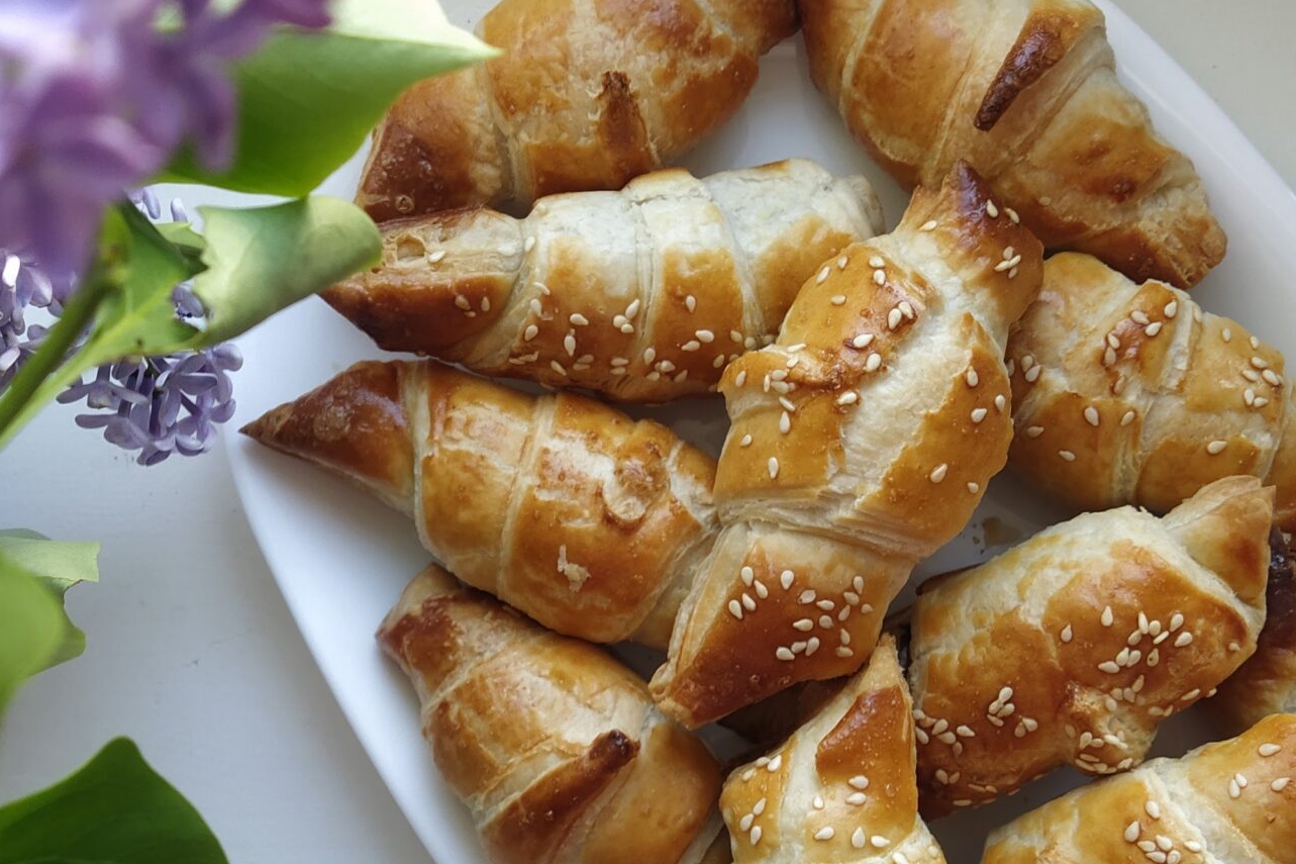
The point at (878, 764) sits 40.9 centimetres from the camera.
Measured point to point, the mini croissant at (854, 450) and the rectangular serving plate at (1275, 295) are 9.9 centimetres apart.
Measured from the camera, the point at (1180, 652) is 41.4 centimetres away.
The range from the camera to the rectangular serving plate at (1275, 295) is 44.5 centimetres.
The straight-line distance between the golden brown croissant at (613, 279) and the point at (1180, 652) is 12.3 centimetres.
The range from the camera to the golden brown croissant at (613, 279) is 42.5 centimetres.
The point at (1019, 714) appears at a camera distance of 42.1 centimetres.
In camera coordinates, the mini croissant at (854, 450) has a depth of 40.9 centimetres.
